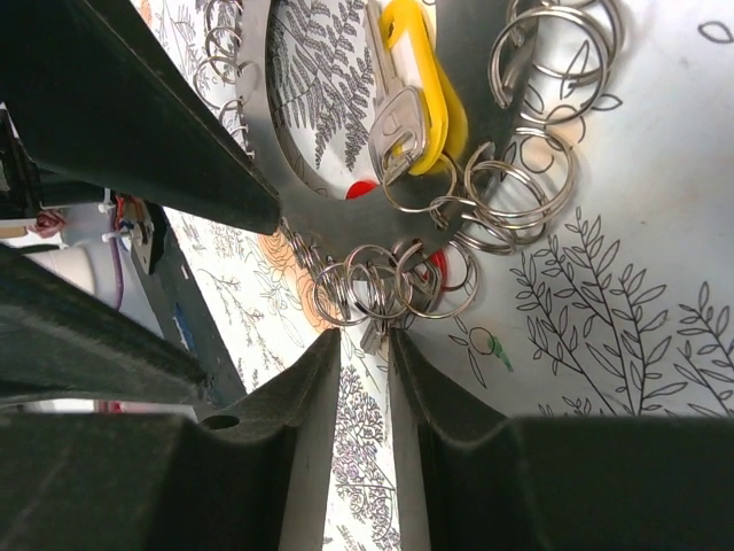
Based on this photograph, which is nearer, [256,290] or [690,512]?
[690,512]

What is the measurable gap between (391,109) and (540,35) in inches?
1.58

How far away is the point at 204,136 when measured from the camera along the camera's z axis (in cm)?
11.3

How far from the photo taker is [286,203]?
181mm

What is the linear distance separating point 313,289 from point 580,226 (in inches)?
4.38

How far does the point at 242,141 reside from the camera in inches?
8.19

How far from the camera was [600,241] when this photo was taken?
0.315 ft

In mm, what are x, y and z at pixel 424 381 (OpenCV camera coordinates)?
(12, 21, 96)

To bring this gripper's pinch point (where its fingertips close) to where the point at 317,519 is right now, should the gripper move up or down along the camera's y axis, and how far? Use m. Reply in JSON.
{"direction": "down", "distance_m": 0.029}

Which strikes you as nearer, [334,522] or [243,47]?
[243,47]

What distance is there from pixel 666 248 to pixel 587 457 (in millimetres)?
72

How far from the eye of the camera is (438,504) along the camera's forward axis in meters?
0.06

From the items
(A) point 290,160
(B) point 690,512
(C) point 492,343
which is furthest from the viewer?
(A) point 290,160

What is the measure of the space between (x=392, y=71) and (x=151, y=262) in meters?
0.30

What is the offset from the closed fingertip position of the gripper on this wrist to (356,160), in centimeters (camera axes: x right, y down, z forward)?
(-0.2, -5.9, 0.1)

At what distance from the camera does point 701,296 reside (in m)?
0.08

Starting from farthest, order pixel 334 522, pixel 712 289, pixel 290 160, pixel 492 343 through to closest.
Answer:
pixel 334 522 > pixel 290 160 > pixel 492 343 > pixel 712 289

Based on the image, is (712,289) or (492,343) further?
(492,343)

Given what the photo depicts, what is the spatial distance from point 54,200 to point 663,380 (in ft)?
1.34

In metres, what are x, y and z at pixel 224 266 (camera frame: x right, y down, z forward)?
(-0.082, -0.008, 0.257)

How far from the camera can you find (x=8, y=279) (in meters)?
0.07

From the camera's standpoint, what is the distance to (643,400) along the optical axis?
3.79 inches

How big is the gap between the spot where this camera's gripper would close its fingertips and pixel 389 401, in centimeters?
3.1

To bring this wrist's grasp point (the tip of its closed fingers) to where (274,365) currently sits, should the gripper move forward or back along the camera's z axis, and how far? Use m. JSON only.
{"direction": "forward", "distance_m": 0.084}

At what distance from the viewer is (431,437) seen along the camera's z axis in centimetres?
6.1

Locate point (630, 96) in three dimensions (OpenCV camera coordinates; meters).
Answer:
(0.050, -0.035, 0.086)

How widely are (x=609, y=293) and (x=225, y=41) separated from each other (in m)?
0.19
